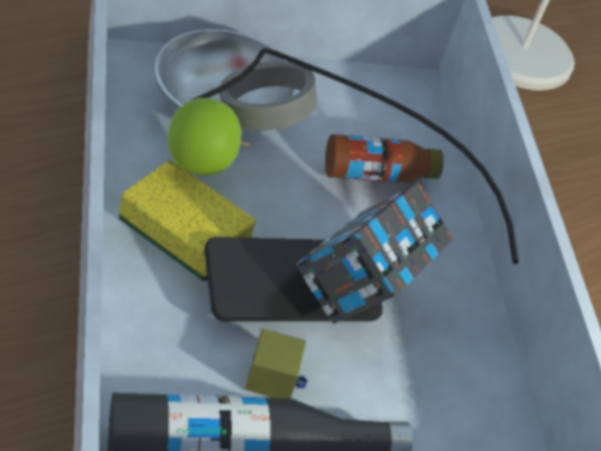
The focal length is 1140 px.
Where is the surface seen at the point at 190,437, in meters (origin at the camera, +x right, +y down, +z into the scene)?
(-0.080, 0.154, 0.829)

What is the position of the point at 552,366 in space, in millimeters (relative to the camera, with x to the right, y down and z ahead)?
(210, 118, 955)

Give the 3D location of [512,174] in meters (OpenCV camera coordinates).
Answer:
(0.197, -0.047, 1.061)

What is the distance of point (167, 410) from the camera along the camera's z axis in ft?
2.74

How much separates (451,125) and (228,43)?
0.25 metres

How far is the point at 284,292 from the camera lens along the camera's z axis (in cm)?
98.2

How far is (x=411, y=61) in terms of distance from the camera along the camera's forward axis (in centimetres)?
127.2

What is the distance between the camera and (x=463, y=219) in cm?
112.6

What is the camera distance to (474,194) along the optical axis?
1153mm

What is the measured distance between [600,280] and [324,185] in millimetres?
284

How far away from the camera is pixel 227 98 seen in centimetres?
107.2

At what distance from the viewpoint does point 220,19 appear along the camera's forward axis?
1.20m

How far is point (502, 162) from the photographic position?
1.09 metres

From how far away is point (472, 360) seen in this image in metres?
1.01
